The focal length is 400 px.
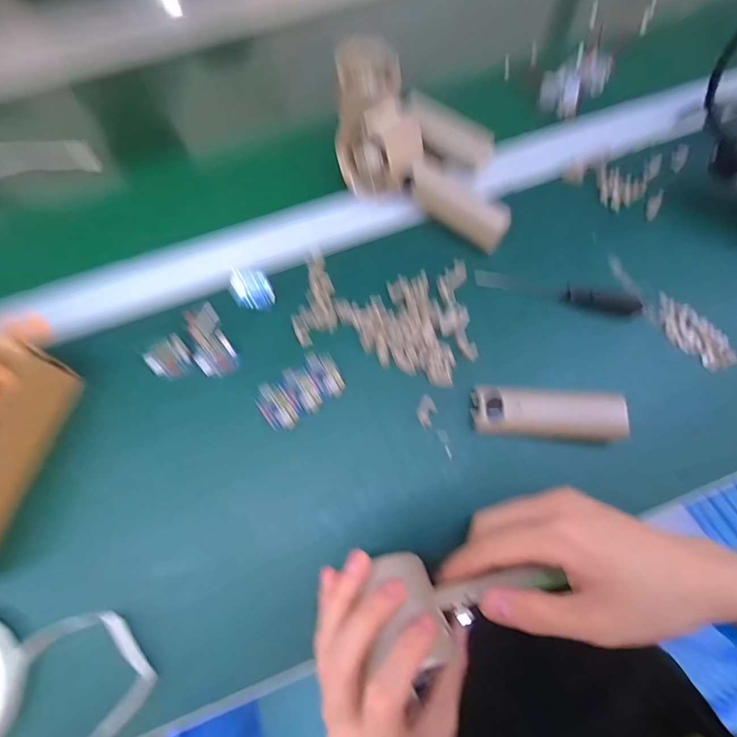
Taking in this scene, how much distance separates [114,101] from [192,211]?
1.170 feet

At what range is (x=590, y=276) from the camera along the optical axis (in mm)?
331

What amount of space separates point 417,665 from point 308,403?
181mm

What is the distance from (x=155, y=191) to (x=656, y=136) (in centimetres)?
146.4

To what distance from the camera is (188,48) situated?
121.2 cm

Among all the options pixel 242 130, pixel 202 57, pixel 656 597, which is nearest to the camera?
pixel 656 597

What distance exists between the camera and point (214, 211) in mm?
1503

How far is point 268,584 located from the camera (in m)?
0.35

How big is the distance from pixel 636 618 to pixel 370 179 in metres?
0.37

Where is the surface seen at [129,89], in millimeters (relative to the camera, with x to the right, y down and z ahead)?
(-714, -827, 1226)

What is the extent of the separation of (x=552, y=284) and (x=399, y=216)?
147 mm

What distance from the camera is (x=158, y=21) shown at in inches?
45.33

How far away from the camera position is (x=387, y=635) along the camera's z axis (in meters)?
0.20

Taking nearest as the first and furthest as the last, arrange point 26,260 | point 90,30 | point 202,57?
point 26,260, point 90,30, point 202,57

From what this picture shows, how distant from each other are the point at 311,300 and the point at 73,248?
73.4cm

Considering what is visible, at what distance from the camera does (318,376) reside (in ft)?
1.02

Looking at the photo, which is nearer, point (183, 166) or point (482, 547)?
point (482, 547)

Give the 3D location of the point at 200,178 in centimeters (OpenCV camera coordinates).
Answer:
(-59.5, -66.7, 143.9)

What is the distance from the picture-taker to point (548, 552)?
21.2 centimetres

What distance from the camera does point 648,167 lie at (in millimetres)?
379

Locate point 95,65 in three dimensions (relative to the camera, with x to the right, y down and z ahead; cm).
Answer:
(-76.6, -84.5, 115.6)

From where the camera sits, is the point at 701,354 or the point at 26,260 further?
the point at 26,260

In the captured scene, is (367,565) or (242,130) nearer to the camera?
(367,565)
